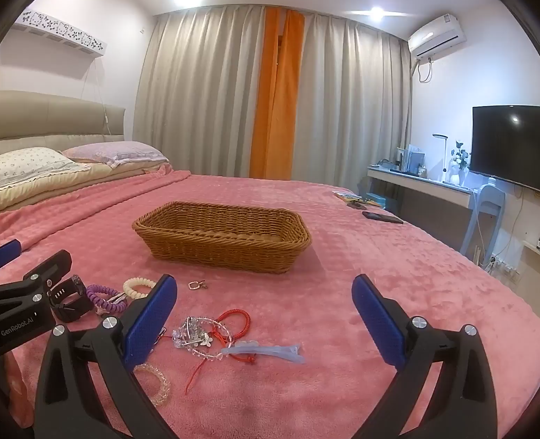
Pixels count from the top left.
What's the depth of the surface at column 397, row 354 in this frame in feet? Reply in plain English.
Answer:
0.2 feet, roughly.
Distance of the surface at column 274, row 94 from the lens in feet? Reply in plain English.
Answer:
6.2 feet from the camera.
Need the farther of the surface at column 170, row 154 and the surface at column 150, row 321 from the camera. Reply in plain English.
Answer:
That would be the surface at column 170, row 154.
